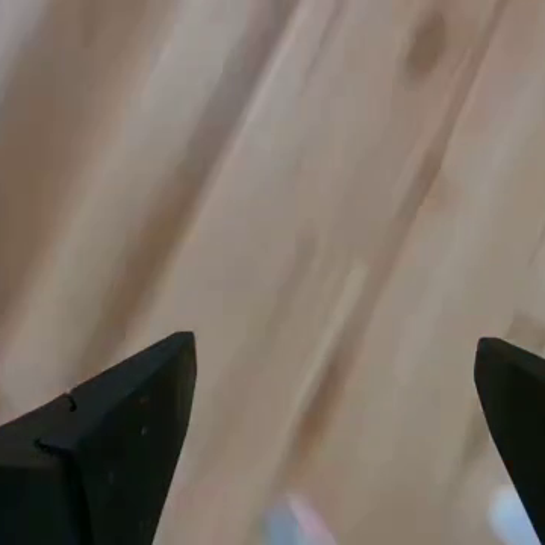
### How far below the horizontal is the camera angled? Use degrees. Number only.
73

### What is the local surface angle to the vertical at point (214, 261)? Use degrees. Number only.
90

